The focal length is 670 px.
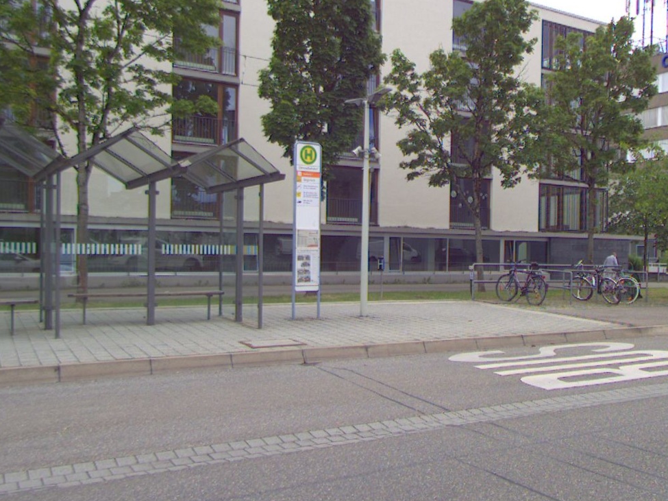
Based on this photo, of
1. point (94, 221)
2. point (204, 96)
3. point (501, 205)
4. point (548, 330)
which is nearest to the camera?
point (548, 330)

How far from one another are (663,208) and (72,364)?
15589 millimetres

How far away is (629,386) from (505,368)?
148cm

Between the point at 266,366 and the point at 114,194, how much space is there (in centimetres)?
1765

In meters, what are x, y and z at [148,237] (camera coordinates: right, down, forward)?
(-2.96, -0.20, 10.99)

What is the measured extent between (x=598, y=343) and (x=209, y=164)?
276 inches

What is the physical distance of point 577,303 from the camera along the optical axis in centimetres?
1541

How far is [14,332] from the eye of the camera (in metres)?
9.65

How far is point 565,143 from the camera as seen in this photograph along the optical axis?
2908cm

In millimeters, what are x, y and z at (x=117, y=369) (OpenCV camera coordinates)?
(-2474, 1317, 7890)

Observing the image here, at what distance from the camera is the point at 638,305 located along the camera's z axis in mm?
15391

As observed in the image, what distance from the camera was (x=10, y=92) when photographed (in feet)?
57.7

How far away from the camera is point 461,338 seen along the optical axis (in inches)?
408

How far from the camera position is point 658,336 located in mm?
11672

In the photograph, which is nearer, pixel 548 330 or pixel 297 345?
pixel 297 345

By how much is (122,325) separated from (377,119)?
69.2 feet

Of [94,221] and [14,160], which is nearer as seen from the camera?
[14,160]

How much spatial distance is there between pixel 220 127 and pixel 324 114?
9215 mm

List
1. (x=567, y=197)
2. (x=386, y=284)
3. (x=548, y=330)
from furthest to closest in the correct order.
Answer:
1. (x=567, y=197)
2. (x=386, y=284)
3. (x=548, y=330)

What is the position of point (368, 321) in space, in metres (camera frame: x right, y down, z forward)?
(0.60, 1.16, 11.51)

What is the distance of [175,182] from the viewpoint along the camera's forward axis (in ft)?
92.8

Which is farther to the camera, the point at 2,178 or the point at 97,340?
the point at 2,178

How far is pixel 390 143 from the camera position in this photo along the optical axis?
2990cm
